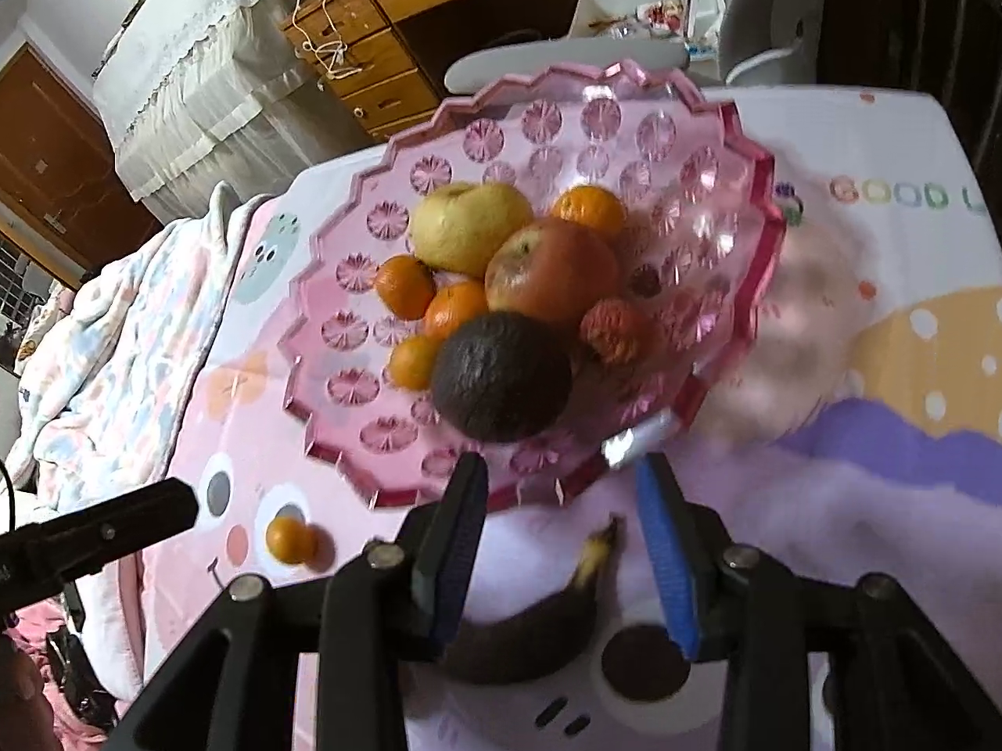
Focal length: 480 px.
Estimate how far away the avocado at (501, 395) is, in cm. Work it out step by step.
True size ~ 5.1 cm
Endpoints: (501, 311), (501, 442)
Apparent size = 442 - 311 = 131 px
Distance = focal length * true size / apparent size = 480 * 5.1 / 131 = 18.7 cm
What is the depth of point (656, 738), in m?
0.15
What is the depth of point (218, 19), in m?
0.94
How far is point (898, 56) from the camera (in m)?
0.52
